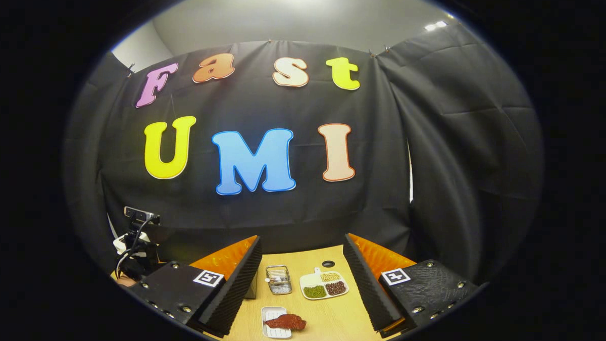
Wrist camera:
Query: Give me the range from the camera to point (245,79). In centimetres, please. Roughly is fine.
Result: About 66 centimeters
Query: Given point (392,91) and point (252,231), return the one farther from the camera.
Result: Point (392,91)
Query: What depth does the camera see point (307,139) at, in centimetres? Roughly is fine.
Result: About 74 centimeters
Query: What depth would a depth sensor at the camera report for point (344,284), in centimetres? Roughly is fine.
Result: About 41 centimeters
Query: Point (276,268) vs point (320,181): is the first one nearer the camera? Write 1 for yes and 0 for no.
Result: 1
